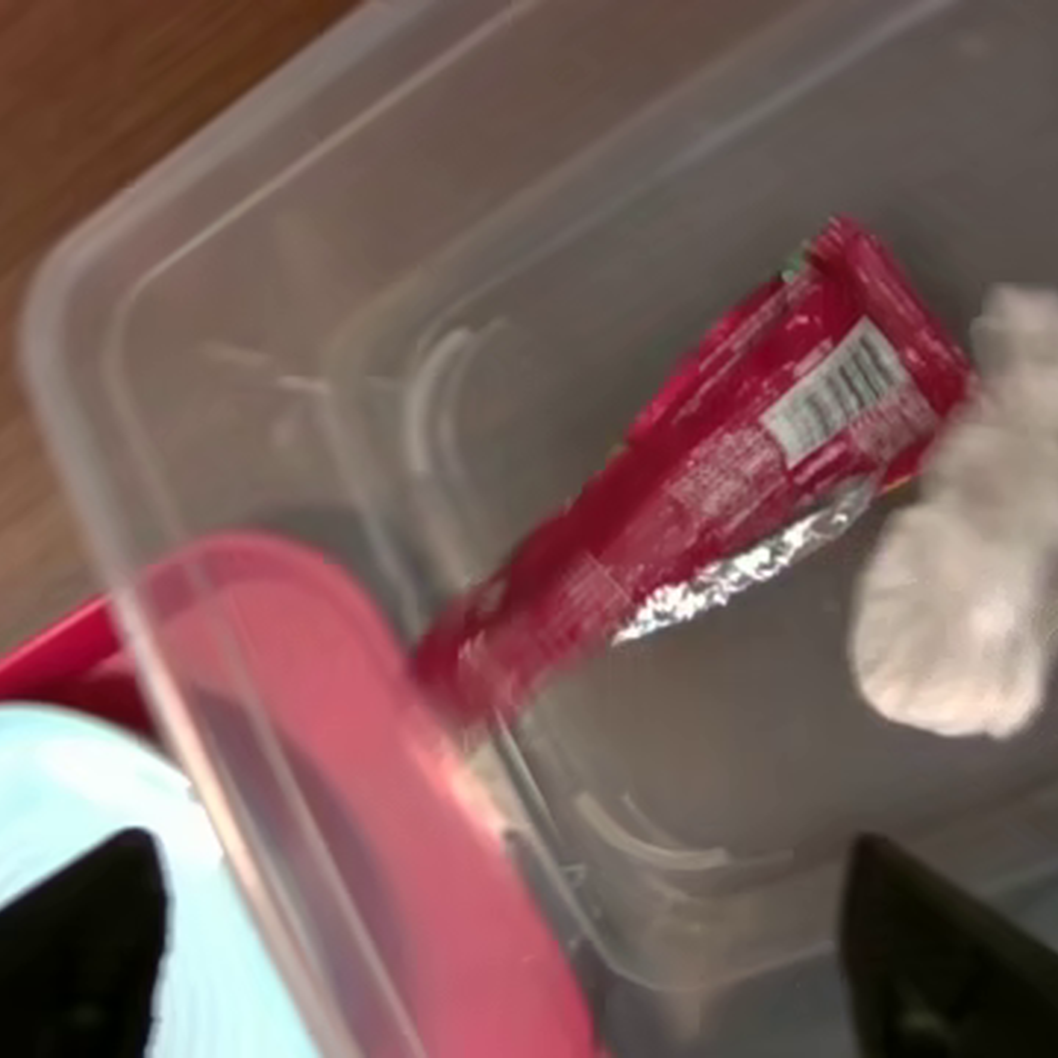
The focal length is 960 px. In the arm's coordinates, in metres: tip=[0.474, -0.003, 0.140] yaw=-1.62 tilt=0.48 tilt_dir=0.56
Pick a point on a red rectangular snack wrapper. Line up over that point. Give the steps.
Red rectangular snack wrapper: pixel (800, 407)
Where the gripper would land: (673, 652)
Gap right in the picture ~ 0.028 m
Gap up in the picture ~ 0.057 m
Picture right, in the arm's axes = (cos(yaw), sin(yaw)) = (cos(-1.62), sin(-1.62)) = (-0.049, -0.999)
Picture up, in the arm's axes = (-sin(yaw), cos(yaw)) = (0.999, -0.049)
Move = gap right * picture right + gap up * picture up = 0.028 * (-0.049, -0.999) + 0.057 * (0.999, -0.049) = (0.056, -0.031) m
Target = tip + move = (0.474, -0.003) + (0.056, -0.031) = (0.530, -0.034) m
Length of the move = sqrt(0.056**2 + (-0.031)**2) = 0.064 m
Lined up already (within 0.02 m)? 0.064 >= 0.02, so no
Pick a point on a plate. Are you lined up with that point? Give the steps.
Plate: pixel (19, 780)
Where the gripper would land: (673, 652)
Gap right in the picture ~ -0.190 m
Gap up in the picture ~ -0.048 m
Picture right, in the arm's axes = (cos(yaw), sin(yaw)) = (cos(-1.62), sin(-1.62)) = (-0.049, -0.999)
Picture up, in the arm's axes = (-sin(yaw), cos(yaw)) = (0.999, -0.049)
Move = gap right * picture right + gap up * picture up = -0.190 * (-0.049, -0.999) + (-0.048) * (0.999, -0.049) = (-0.039, 0.192) m
Target = tip + move = (0.474, -0.003) + (-0.039, 0.192) = (0.435, 0.189) m
Length of the move = sqrt((-0.039)**2 + 0.192**2) = 0.196 m
Lined up (within 0.02 m)? 0.196 >= 0.02, so no
